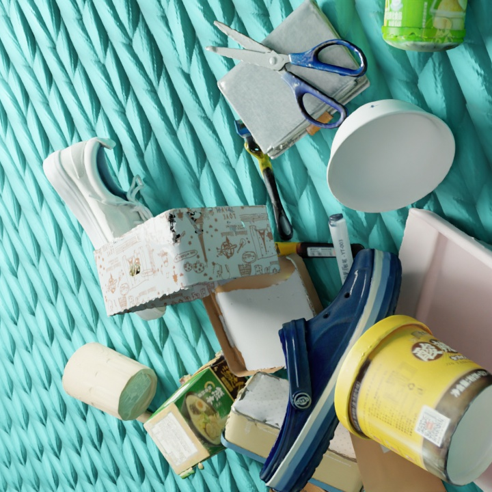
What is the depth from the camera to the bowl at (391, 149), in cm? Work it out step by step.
Edge pixels: (329, 156), (454, 156)
Actual span parallel to the image plane: about 11.4 cm
Apparent span = 454 - 329 = 125 px
Focal length: about 630 px
Depth = focal length * actual span / apparent span = 630 * 11.4 / 125 = 57.5 cm
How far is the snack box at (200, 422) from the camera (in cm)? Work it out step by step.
Edge pixels: (161, 453), (243, 377)
Actual span parallel to the image plane: about 14.2 cm
Apparent span = sqrt((243 - 161)^2 + (453 - 377)^2) = 112 px
Depth = focal length * actual span / apparent span = 630 * 14.2 / 112 = 79.9 cm
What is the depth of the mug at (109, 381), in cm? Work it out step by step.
Edge pixels: (68, 361), (151, 401)
Actual span parallel to the image plane: about 13.4 cm
Apparent span = sqrt((151 - 68)^2 + (401 - 361)^2) = 92 px
Depth = focal length * actual span / apparent span = 630 * 13.4 / 92 = 91.8 cm
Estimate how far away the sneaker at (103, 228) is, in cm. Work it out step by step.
Edge pixels: (54, 151), (162, 316)
Actual span parallel to the image plane: about 24.8 cm
Apparent span = sqrt((162 - 54)^2 + (316 - 151)^2) = 197 px
Depth = focal length * actual span / apparent span = 630 * 24.8 / 197 = 79.3 cm
